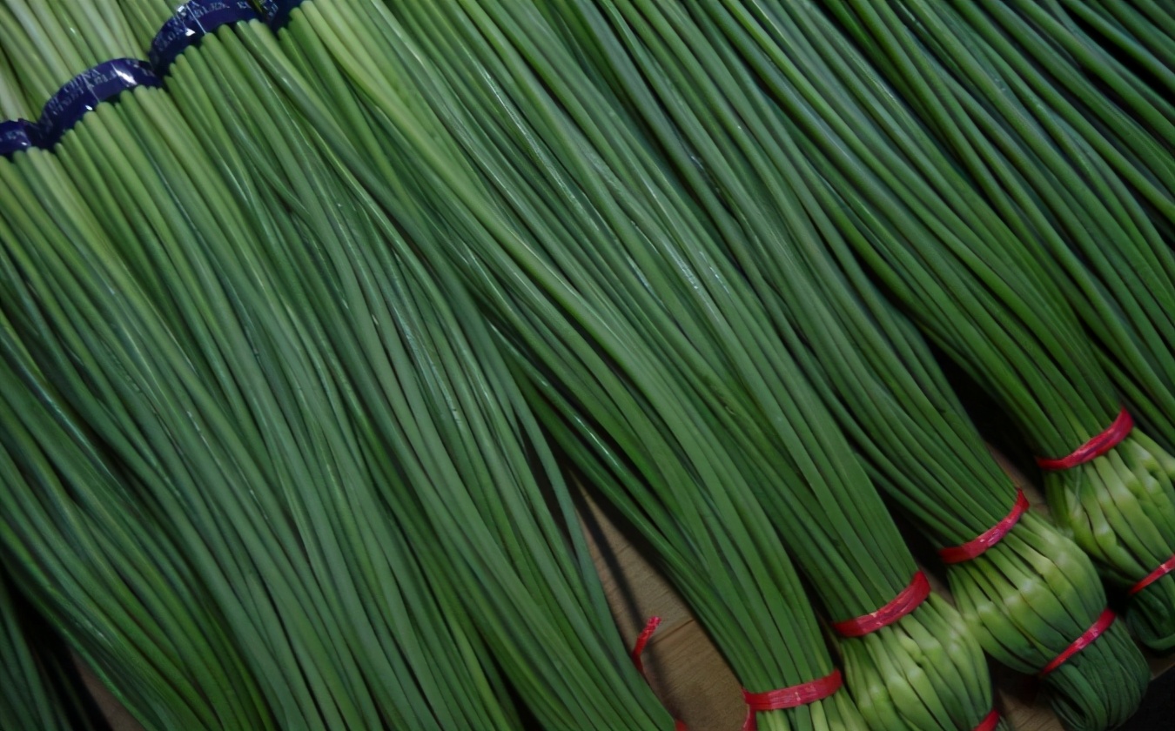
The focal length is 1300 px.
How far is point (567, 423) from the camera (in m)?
0.551
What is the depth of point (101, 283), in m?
0.519
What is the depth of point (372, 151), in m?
0.533
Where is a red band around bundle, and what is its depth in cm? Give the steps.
Location: (887, 610)
Edges: (842, 636), (929, 586)
Apparent size = √((929 − 842)² + (636 − 586)²) = 100 px
Real size ≈ 4.2 cm
Distance from the camera = focal length × real size / apparent size = 1300 × 4.2 / 100 = 54.6 cm
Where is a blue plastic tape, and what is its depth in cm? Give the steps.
Location: (90, 96)
Edges: (40, 127), (146, 61)
Apparent size = √((146 − 40)² + (127 − 61)²) = 125 px
Real size ≈ 5.2 cm
Distance from the camera = focal length × real size / apparent size = 1300 × 5.2 / 125 = 54.1 cm
